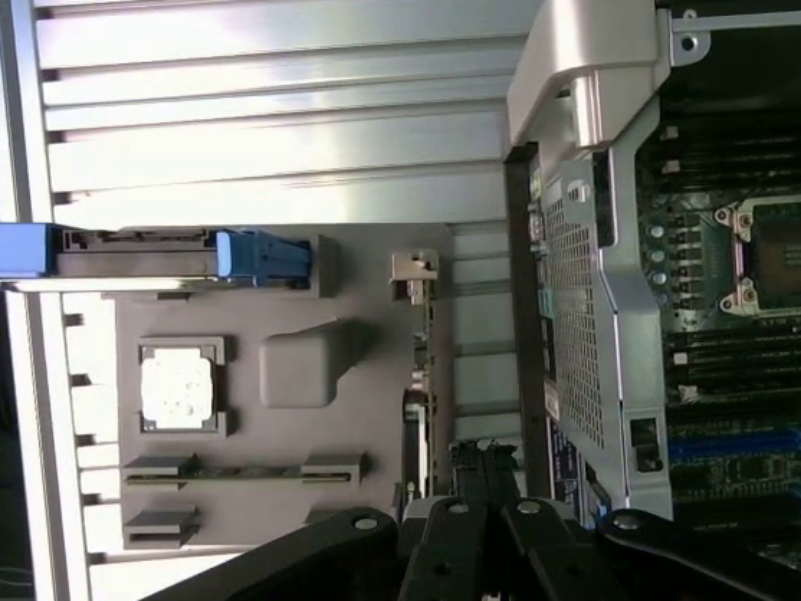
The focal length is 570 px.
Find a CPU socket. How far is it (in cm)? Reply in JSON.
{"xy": [798, 245], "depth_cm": 35.2}
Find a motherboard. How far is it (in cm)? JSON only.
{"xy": [775, 213], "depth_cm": 35.2}
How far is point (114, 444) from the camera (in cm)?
37.3
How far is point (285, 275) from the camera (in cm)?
28.1
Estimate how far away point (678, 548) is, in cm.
9.4
